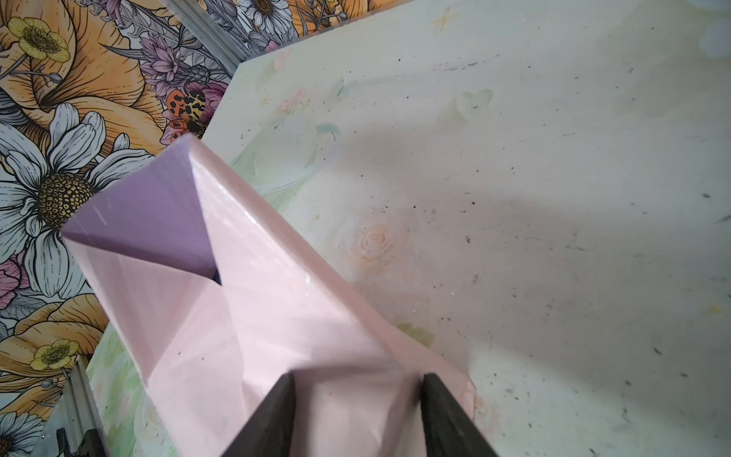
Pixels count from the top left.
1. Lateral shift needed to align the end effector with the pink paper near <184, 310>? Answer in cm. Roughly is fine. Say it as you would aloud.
Left nine centimetres.
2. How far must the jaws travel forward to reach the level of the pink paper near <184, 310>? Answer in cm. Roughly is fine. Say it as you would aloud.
Five centimetres.
